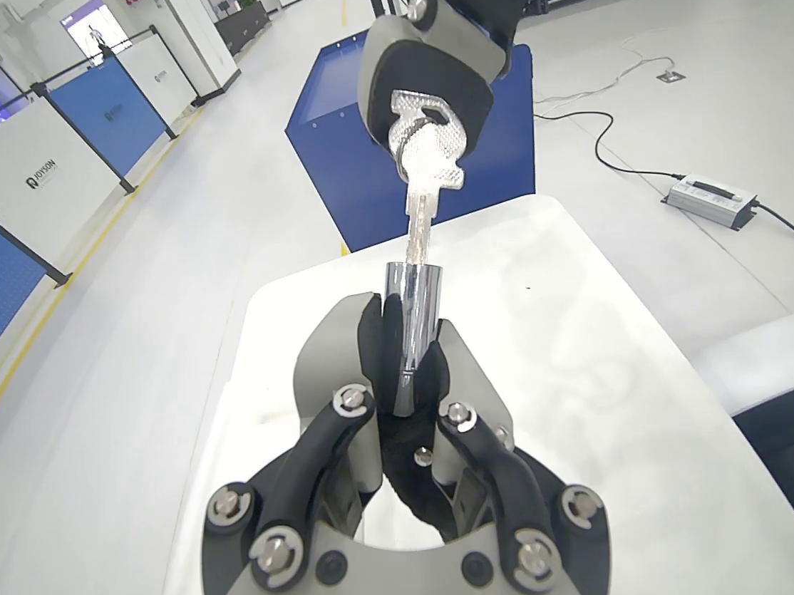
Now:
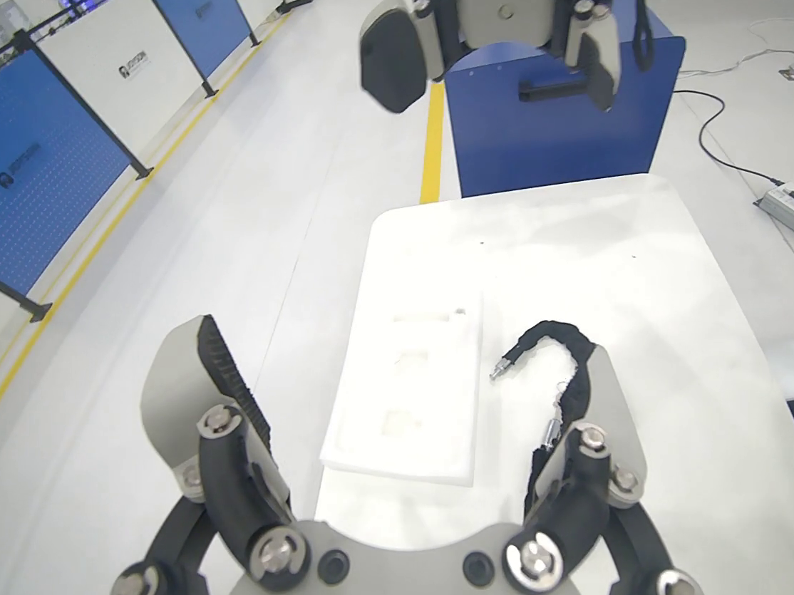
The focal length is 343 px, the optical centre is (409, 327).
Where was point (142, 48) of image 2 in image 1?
[50, 157]
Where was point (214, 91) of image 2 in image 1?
[134, 187]
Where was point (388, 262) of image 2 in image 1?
[263, 345]
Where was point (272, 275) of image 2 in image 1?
[195, 366]
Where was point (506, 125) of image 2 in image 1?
[370, 172]
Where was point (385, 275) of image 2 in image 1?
[258, 362]
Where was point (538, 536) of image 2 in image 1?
on the gripper
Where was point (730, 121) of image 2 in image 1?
[622, 131]
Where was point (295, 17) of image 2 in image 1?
[210, 108]
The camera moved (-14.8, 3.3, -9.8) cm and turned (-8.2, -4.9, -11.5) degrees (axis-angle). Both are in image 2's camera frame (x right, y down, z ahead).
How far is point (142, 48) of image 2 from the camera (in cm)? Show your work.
In image 1: (50, 157)
Lens distortion: too large to triangulate
Depth: about 281.7 cm
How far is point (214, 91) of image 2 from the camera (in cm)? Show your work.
In image 1: (134, 187)
Lens distortion: too large to triangulate
Depth: about 363.7 cm
